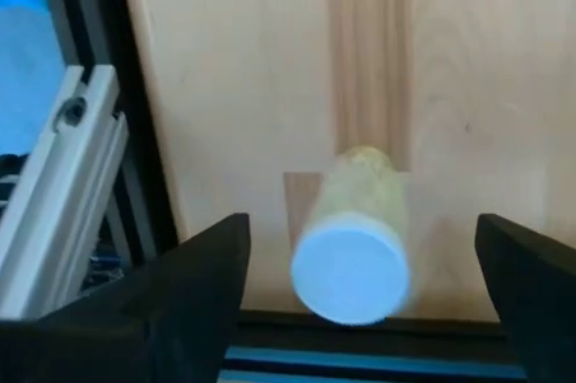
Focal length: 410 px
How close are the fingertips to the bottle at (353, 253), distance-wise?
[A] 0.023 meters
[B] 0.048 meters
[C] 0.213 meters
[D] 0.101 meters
A
